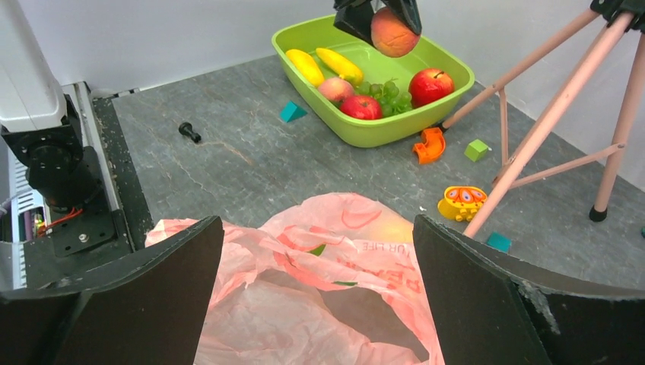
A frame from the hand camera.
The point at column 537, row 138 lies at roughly 13.6 inches from the camera.
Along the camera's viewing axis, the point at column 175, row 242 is 4.2 inches out.
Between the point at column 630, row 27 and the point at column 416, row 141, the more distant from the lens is the point at column 416, row 141.
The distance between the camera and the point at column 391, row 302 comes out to 11.7 inches.
